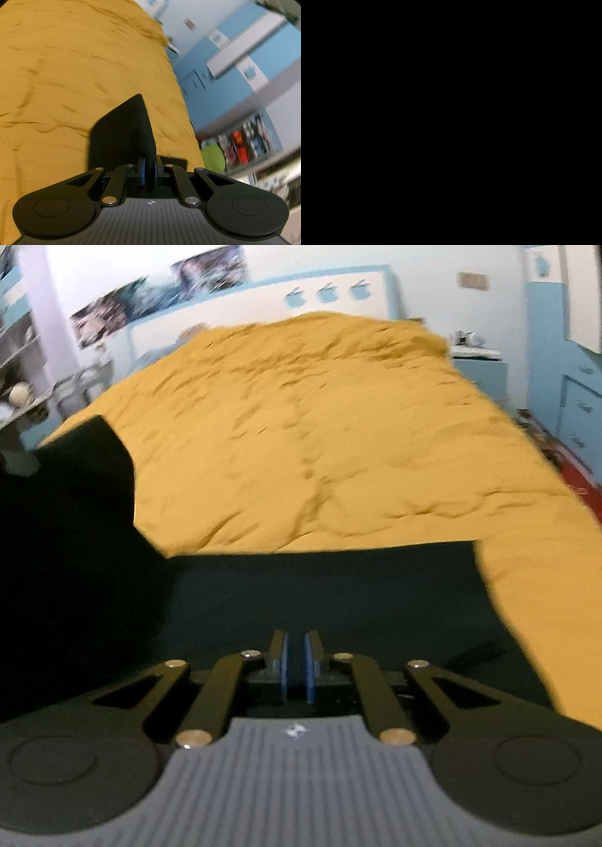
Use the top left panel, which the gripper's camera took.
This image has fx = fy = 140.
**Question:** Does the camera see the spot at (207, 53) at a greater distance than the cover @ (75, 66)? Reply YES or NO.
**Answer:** YES

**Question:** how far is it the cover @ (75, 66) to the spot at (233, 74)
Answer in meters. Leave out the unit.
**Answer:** 1.433

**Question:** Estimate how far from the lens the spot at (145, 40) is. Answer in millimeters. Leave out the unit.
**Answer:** 853

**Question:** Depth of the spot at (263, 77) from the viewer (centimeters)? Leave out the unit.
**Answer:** 93.3

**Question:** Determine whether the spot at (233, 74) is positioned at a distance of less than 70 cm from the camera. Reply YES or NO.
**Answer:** NO

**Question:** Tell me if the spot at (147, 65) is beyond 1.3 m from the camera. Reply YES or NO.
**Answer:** NO

